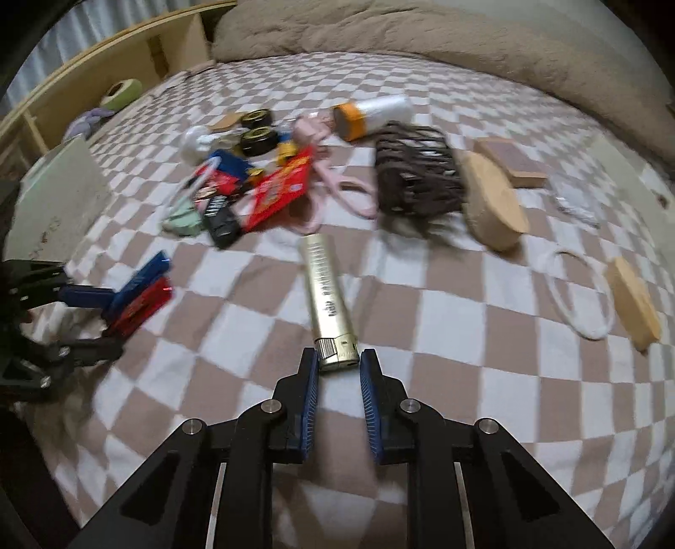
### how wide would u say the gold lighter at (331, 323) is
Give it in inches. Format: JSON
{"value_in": 0.7}

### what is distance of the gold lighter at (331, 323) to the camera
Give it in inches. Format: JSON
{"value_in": 5.1}

